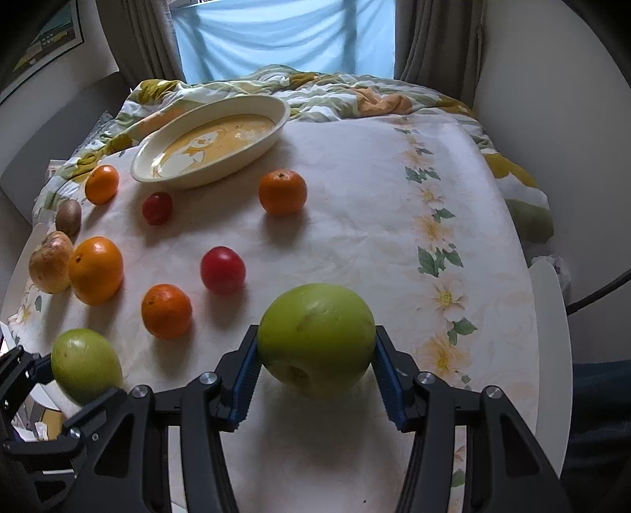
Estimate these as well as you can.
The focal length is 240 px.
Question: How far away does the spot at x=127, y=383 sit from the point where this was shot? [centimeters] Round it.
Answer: Looks like 12 cm.

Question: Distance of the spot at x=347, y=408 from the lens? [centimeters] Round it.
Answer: It's roughly 12 cm from the lens.

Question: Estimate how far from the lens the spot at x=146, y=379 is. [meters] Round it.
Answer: Its depth is about 0.12 m.

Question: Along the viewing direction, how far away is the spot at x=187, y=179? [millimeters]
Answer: Close to 182 mm.

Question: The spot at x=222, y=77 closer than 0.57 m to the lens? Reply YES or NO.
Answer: NO.

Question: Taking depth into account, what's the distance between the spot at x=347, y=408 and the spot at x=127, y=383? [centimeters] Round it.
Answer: Looks like 15 cm.

